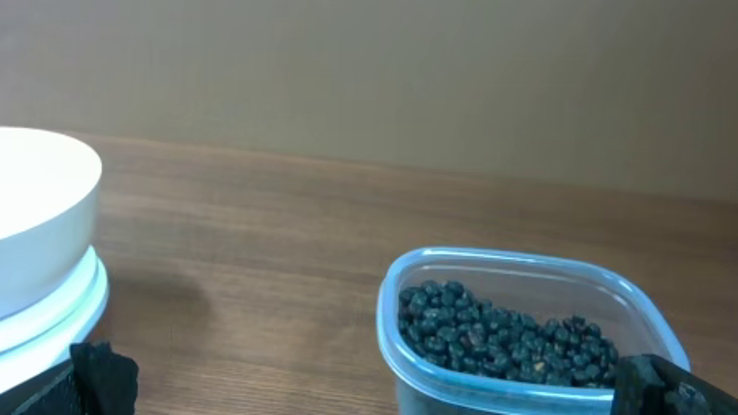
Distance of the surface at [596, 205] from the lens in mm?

585

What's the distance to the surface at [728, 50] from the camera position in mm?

540

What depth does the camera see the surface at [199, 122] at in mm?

622

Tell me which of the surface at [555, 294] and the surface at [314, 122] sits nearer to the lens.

surface at [555, 294]

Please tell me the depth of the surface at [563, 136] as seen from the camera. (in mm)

600

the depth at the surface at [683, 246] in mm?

526

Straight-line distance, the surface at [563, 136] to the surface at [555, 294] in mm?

304

